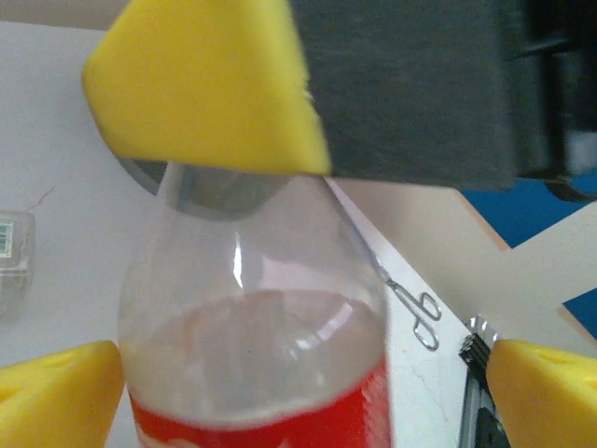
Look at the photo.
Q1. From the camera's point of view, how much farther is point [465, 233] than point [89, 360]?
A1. 562 mm.

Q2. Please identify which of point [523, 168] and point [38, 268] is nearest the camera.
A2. The closer one is point [523, 168].

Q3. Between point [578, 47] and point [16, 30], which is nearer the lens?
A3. Point [578, 47], it seems.

